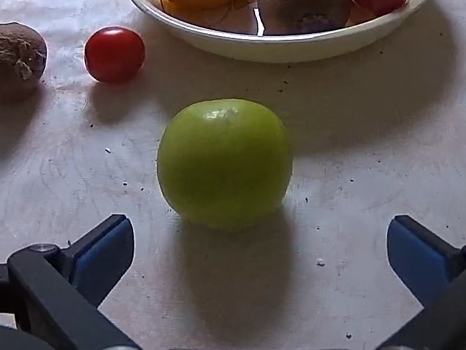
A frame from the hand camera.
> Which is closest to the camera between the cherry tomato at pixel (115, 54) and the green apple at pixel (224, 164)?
green apple
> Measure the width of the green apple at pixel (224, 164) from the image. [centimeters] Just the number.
5
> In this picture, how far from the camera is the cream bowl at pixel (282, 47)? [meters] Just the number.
0.22
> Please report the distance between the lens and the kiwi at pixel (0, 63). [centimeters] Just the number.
23
